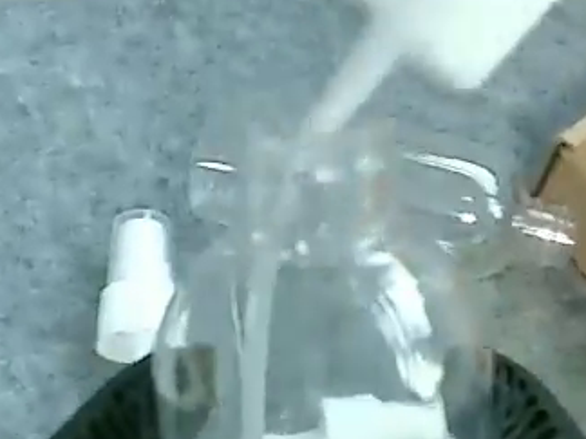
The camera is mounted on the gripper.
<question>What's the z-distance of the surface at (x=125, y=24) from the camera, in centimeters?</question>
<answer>30.1 centimeters</answer>
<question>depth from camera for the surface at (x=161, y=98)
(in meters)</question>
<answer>0.286 meters</answer>
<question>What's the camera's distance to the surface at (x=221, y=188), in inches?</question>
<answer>10.6 inches</answer>
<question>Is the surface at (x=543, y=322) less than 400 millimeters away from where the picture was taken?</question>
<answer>yes</answer>
